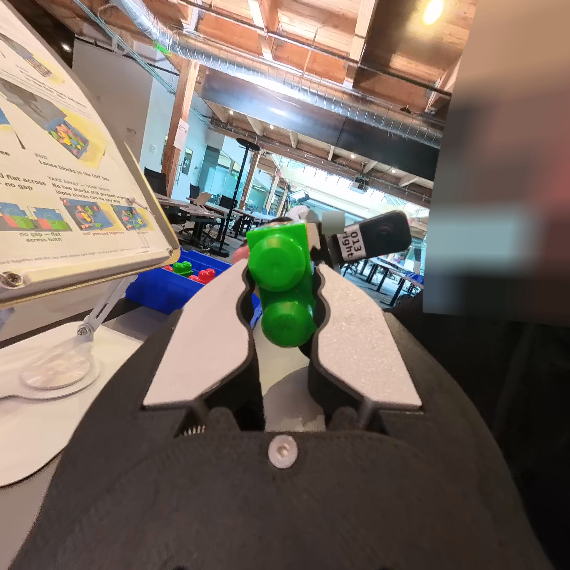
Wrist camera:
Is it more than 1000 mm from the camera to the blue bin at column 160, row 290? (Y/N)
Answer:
N.
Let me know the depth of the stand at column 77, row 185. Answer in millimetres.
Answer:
I'd estimate 266 mm.
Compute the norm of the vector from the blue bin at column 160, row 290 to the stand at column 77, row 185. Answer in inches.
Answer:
~10.3 in
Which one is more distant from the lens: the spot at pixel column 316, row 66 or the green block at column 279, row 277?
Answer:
It would be the spot at pixel column 316, row 66.
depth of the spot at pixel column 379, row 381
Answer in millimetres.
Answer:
I'd estimate 67 mm.
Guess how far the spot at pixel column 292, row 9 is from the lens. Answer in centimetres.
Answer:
The camera is 301.8 cm from the spot at pixel column 292, row 9.
